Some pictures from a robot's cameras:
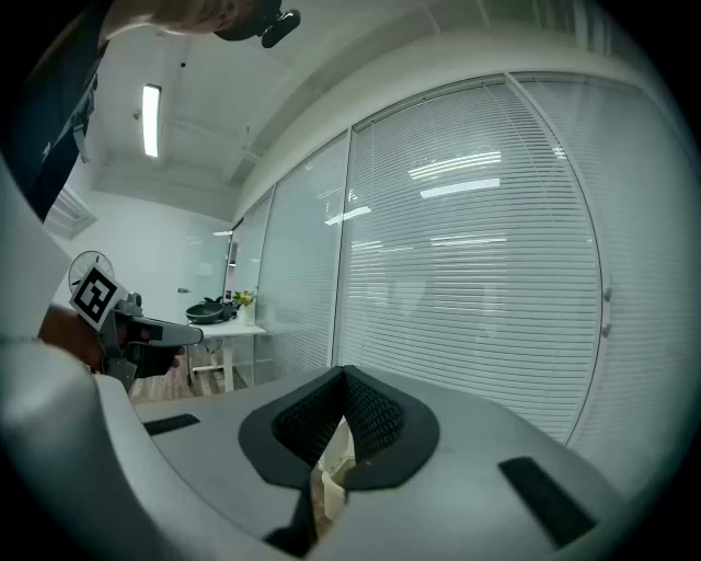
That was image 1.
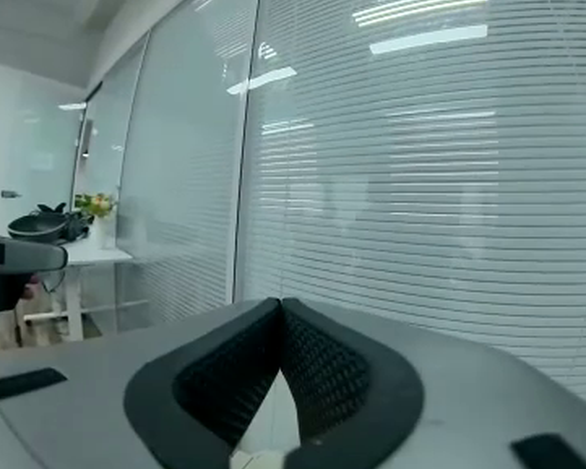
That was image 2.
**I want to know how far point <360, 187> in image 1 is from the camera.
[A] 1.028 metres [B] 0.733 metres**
B

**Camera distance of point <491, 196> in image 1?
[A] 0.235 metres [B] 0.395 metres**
B

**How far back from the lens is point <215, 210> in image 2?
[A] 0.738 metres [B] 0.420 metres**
A

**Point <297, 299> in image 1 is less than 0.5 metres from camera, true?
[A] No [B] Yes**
A

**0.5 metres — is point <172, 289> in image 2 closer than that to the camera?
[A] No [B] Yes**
A

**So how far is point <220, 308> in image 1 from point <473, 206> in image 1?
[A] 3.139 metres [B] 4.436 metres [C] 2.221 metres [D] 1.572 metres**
D

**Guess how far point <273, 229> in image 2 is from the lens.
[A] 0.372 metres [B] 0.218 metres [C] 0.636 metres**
C

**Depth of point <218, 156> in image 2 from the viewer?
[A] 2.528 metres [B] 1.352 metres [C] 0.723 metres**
C

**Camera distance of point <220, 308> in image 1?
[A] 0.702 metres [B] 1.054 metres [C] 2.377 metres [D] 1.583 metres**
B

